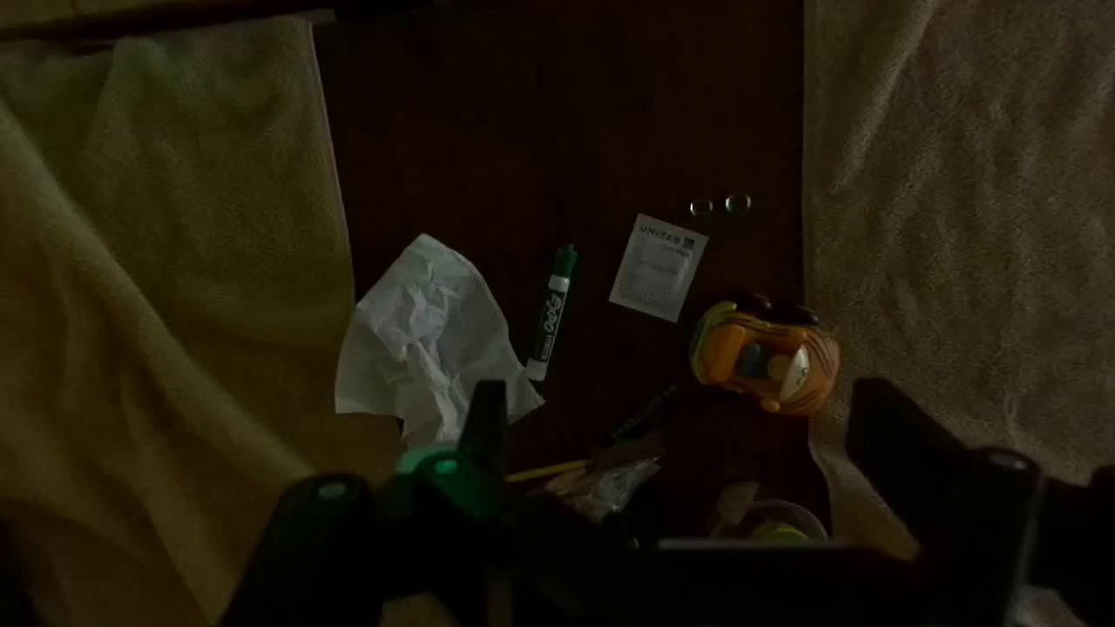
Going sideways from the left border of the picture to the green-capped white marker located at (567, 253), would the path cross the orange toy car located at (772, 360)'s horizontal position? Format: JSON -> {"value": "no"}
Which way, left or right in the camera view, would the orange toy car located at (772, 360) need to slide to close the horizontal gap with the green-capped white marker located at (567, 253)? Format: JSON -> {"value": "left"}
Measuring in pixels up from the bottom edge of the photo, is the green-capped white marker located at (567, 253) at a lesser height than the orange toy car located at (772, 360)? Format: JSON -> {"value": "no"}
